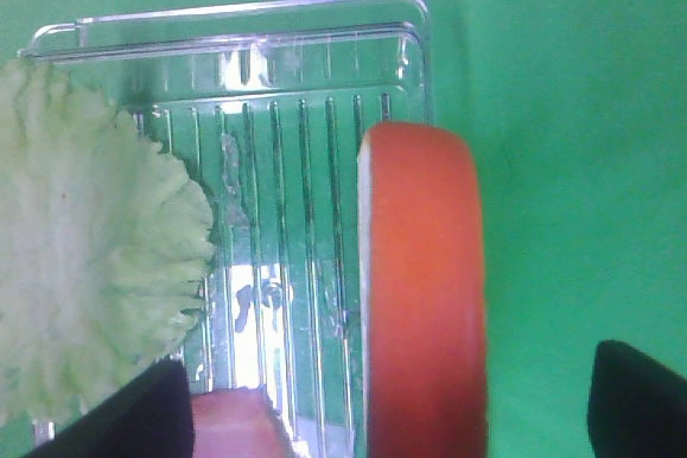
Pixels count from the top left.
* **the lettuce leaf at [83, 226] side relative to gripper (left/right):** left
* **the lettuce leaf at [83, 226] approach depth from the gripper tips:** 94 mm
